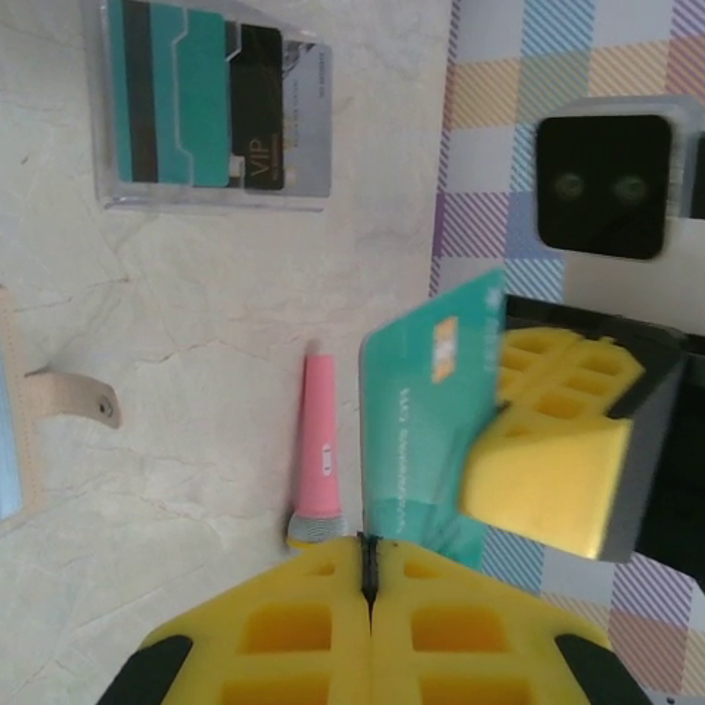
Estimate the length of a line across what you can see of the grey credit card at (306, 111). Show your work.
Physical span ≈ 8.9 cm
Edges: (306, 196), (307, 43)
Span in pixels = sqrt((307 - 306)^2 + (196 - 43)^2) = 153 px
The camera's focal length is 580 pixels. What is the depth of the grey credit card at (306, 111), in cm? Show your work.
Distance from the camera = focal length * physical span / span in pixels = 580 * 8.9 / 153 = 33.7 cm
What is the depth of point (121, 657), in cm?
33.3
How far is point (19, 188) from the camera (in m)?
0.254
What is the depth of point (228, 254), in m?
0.385
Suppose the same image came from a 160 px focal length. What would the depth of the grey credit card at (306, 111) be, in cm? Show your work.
Distance from the camera = focal length * physical span / span in pixels = 160 * 8.9 / 153 = 9.3 cm
